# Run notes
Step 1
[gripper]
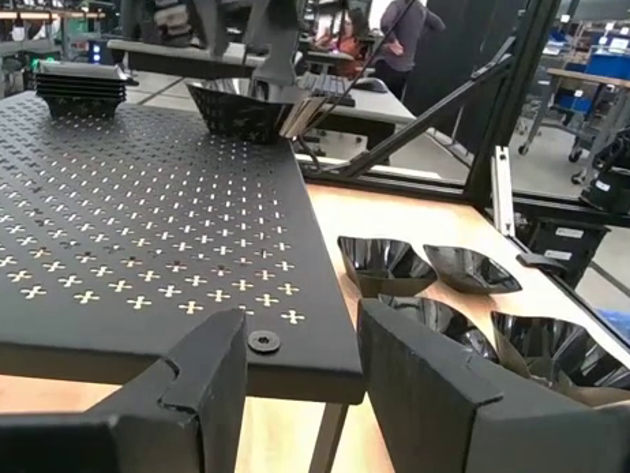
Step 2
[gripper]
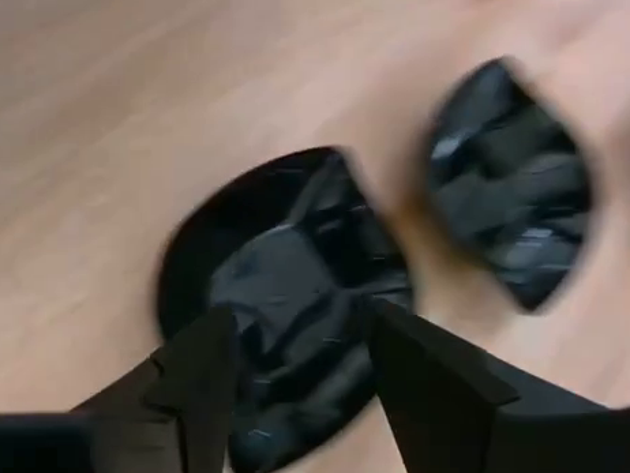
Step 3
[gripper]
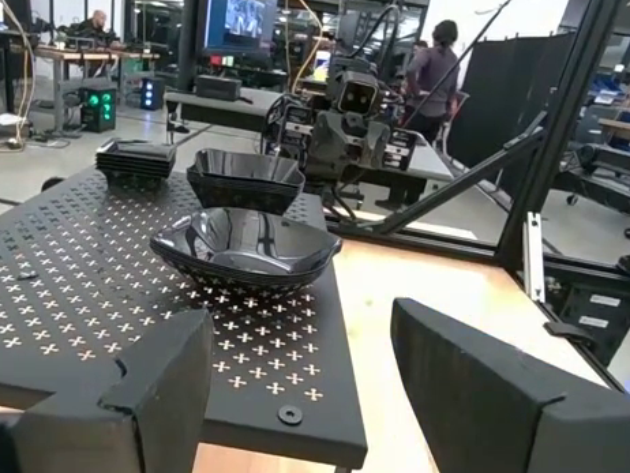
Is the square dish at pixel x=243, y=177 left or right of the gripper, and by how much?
From here, 0.9 inches left.

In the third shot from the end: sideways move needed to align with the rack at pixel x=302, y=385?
Best guess: 0.1 inches right.

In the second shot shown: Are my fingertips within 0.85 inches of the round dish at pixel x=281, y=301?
No.

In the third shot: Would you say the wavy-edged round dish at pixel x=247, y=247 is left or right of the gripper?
From what I can see, left.

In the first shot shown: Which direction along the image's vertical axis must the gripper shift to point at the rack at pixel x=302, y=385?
Down, toward the rack at pixel x=302, y=385.

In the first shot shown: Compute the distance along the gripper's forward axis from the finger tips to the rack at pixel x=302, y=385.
Something like 0.2 inches.

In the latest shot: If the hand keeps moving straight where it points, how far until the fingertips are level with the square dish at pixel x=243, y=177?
Around 9.4 inches to go.

